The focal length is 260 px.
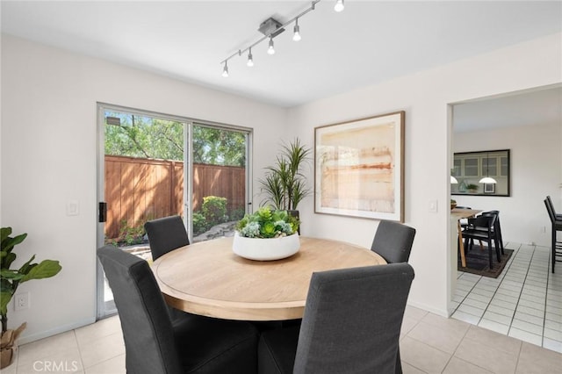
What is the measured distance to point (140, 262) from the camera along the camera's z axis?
987mm

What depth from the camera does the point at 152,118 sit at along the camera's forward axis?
2.89 m

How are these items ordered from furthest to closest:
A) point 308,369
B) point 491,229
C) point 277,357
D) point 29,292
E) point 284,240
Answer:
point 491,229 → point 29,292 → point 284,240 → point 277,357 → point 308,369

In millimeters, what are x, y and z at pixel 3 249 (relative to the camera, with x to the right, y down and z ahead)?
(-1977, 448, 1878)

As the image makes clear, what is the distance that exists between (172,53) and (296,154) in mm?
1906

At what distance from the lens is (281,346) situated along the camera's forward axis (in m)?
1.23

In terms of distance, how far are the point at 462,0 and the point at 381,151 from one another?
61.8 inches

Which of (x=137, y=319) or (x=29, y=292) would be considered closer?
(x=137, y=319)

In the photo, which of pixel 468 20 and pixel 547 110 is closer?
pixel 468 20

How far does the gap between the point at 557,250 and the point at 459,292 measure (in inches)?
128

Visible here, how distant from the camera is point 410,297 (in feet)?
9.44

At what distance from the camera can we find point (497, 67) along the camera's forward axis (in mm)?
2299

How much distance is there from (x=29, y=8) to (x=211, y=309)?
230 centimetres

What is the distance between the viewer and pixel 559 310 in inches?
105

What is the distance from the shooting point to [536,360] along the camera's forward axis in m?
1.93

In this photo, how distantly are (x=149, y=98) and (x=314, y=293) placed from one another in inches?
109

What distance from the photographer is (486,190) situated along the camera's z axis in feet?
19.5

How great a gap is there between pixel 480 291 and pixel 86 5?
4.60m

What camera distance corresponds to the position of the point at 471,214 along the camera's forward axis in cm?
413

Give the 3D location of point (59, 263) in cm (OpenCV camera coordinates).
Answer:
(-182, 63, 216)

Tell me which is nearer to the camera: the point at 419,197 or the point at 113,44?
the point at 113,44

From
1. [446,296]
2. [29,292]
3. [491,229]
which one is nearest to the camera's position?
[29,292]

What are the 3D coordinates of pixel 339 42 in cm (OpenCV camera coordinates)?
(49, -120, 220)
